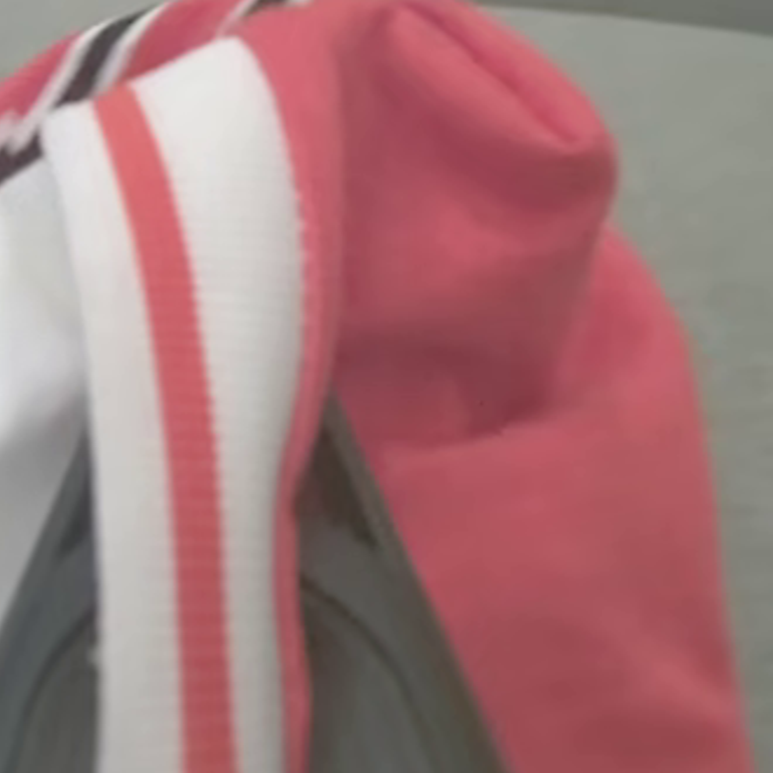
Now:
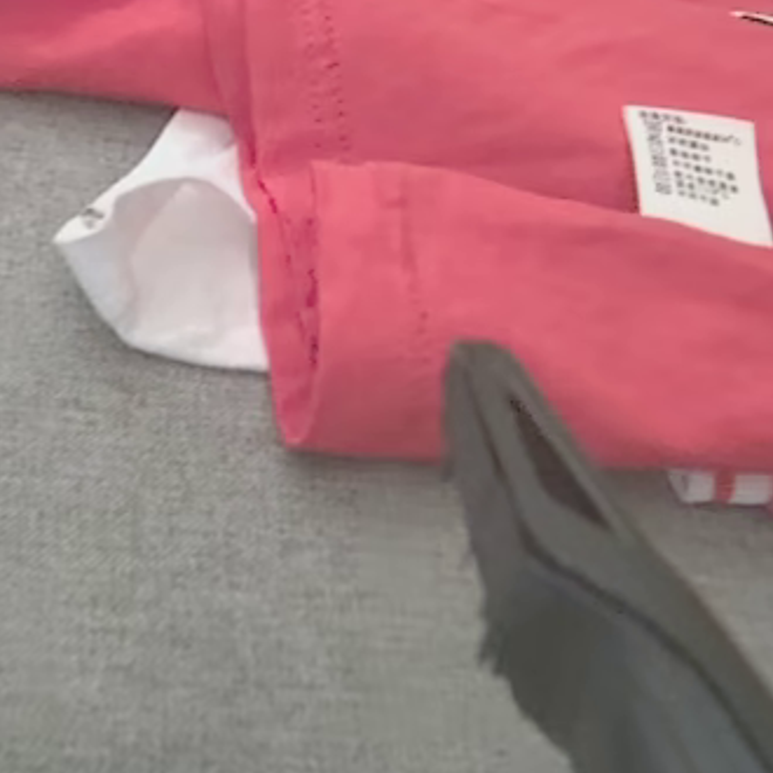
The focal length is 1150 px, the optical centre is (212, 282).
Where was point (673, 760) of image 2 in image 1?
on the gripper
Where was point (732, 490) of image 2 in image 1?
out of view
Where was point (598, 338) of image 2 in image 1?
out of view
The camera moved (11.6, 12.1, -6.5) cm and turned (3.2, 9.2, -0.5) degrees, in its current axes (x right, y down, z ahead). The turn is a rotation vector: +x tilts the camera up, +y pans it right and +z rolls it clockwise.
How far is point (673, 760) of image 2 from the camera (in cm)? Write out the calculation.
Match in image 1: it moves with the camera, so can't triangulate
Depth ≈ 6.7 cm
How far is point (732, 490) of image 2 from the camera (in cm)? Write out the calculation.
Match in image 1: out of view, so can't triangulate
Depth ≈ 19.2 cm
